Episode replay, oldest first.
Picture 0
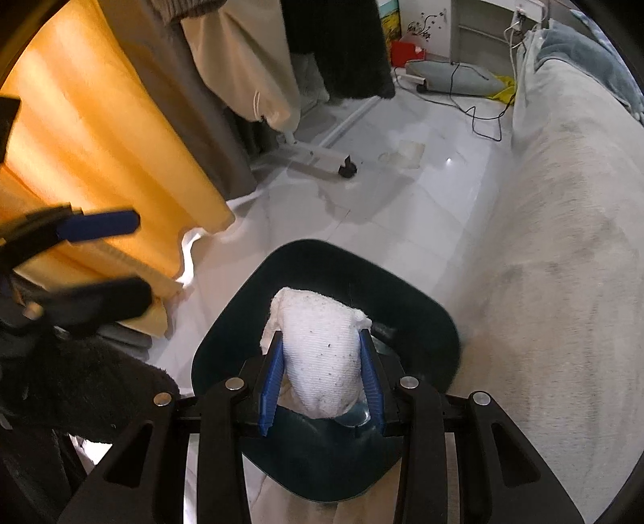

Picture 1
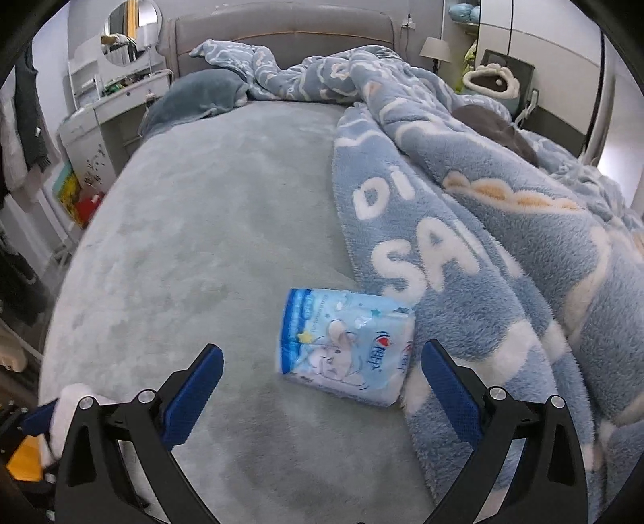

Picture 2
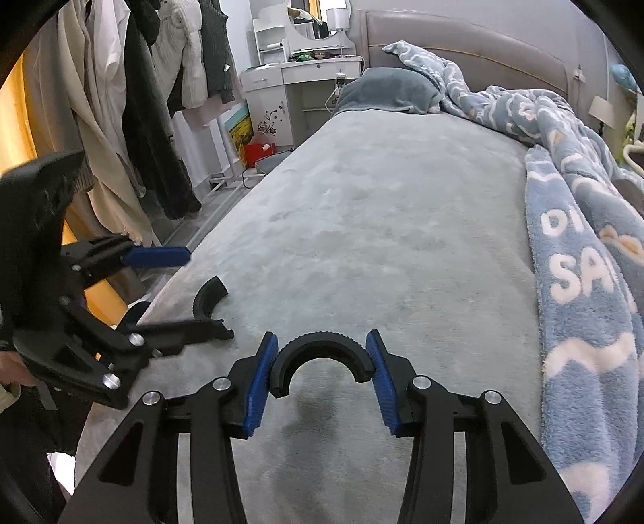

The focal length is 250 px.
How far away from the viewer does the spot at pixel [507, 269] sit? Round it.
7 inches
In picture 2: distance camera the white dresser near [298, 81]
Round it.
46 inches
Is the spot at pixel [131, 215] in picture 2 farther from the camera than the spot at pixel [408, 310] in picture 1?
yes
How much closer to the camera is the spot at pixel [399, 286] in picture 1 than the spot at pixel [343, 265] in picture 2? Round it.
2 inches
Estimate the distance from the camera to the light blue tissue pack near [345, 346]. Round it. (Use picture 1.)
5 inches
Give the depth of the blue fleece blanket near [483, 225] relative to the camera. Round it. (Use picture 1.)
6 inches
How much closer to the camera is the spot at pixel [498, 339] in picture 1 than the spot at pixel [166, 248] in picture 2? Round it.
3 inches
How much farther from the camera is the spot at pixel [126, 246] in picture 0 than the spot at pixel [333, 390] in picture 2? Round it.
12 inches
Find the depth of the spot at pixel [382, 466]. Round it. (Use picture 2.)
4 inches
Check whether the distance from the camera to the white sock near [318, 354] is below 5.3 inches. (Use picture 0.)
yes
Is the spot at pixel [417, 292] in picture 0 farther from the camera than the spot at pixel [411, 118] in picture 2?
no
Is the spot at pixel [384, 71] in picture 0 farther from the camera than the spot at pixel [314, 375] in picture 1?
yes
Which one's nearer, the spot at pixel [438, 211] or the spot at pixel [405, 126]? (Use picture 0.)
the spot at pixel [438, 211]
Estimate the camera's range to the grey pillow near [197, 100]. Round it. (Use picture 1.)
24 inches
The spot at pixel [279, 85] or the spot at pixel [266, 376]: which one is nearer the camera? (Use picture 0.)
the spot at pixel [266, 376]
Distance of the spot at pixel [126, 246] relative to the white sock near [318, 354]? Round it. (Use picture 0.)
22 inches
